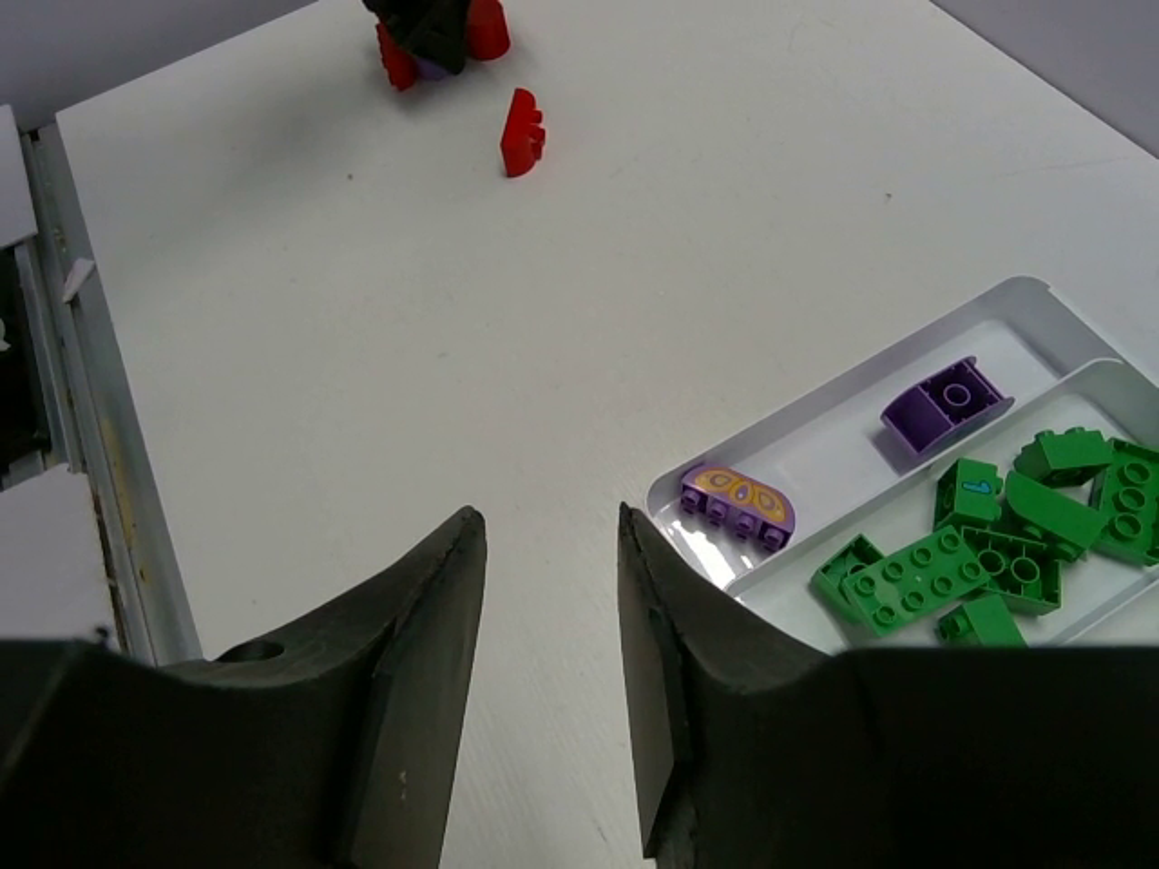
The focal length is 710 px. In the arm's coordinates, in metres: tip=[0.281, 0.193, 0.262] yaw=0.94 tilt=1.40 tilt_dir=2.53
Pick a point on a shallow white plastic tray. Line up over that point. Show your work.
Shallow white plastic tray: pixel (826, 451)
Going straight down, the gripper lands at: (610, 709)
Error right in the image: about 0.129 m
Error up in the image: about 0.141 m
Image right, in the arm's axes = (cos(yaw), sin(yaw)) = (cos(0.94), sin(0.94)) = (0.590, 0.808)
Image up, in the arm's axes = (-sin(yaw), cos(yaw)) = (-0.808, 0.590)
Move = error right * image right + error up * image up = 0.129 * (0.590, 0.808) + 0.141 * (-0.808, 0.590) = (-0.038, 0.187) m
Target = tip + move = (0.281, 0.193) + (-0.038, 0.187) = (0.243, 0.380) m
Distance to move = sqrt((-0.038)^2 + 0.187^2) = 0.191 m
Lined up before moving (within 0.02 m)? 0.191 >= 0.02, so no
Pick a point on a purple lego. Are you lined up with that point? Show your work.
Purple lego: pixel (951, 402)
Going straight down, the gripper lands at: (610, 709)
Error right in the image: about 0.185 m
Error up in the image: about 0.144 m
Image right, in the arm's axes = (cos(yaw), sin(yaw)) = (cos(0.94), sin(0.94)) = (0.590, 0.808)
Image up, in the arm's axes = (-sin(yaw), cos(yaw)) = (-0.808, 0.590)
Move = error right * image right + error up * image up = 0.185 * (0.590, 0.808) + 0.144 * (-0.808, 0.590) = (-0.007, 0.234) m
Target = tip + move = (0.281, 0.193) + (-0.007, 0.234) = (0.274, 0.427) m
Distance to move = sqrt((-0.007)^2 + 0.234^2) = 0.234 m
Lined up (within 0.02 m)? 0.234 >= 0.02, so no
